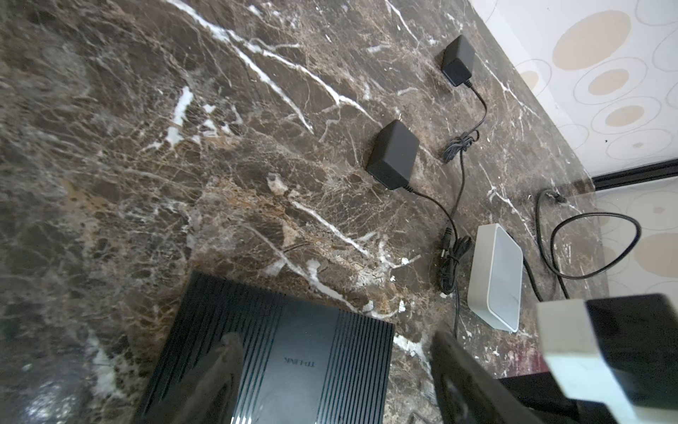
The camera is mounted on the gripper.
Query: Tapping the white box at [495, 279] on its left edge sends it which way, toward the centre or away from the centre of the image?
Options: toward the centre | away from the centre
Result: away from the centre
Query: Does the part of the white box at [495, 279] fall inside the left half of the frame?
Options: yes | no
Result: no
